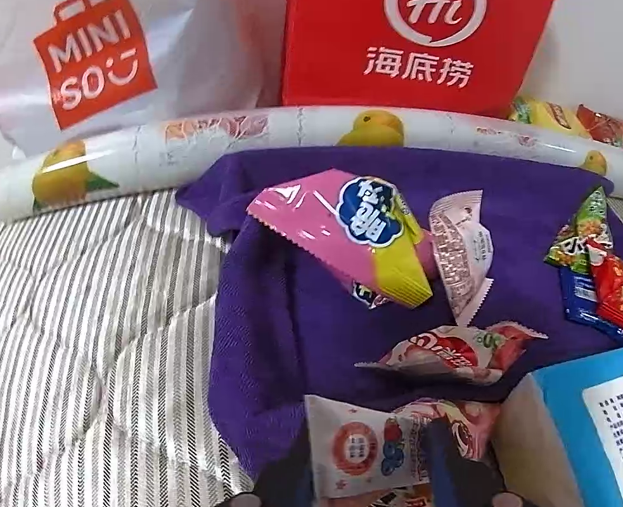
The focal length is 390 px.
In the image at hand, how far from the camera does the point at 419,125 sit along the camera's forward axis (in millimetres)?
296

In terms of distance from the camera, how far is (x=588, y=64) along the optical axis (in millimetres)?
405

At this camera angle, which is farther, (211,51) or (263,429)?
(211,51)

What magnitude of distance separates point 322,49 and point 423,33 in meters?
0.085

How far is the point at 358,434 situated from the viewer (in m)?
0.100

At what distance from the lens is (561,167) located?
0.323 meters

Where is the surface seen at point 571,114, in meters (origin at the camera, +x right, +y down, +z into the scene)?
(0.332, -0.207, 0.416)

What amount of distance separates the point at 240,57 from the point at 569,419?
1.108 ft

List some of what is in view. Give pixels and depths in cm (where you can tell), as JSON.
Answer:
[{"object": "purple cloth", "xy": [267, 334], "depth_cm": 18.5}, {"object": "red paper bag", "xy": [418, 4], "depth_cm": 26.5}, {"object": "white plastic bag", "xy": [83, 49]}, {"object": "striped bed cover", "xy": [64, 366], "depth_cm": 19.3}, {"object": "white-and-pink snack packet", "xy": [381, 448], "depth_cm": 10.1}]

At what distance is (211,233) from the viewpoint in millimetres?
235

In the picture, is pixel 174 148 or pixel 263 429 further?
pixel 174 148

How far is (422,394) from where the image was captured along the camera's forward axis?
15.3 cm

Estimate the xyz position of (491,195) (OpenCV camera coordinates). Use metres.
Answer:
(0.154, -0.056, 0.313)

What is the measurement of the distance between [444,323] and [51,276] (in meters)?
0.273

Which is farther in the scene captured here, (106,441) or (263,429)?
(106,441)

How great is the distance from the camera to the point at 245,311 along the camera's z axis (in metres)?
0.179

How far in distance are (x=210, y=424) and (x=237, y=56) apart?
0.277m

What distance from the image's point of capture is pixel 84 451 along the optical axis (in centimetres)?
15.8
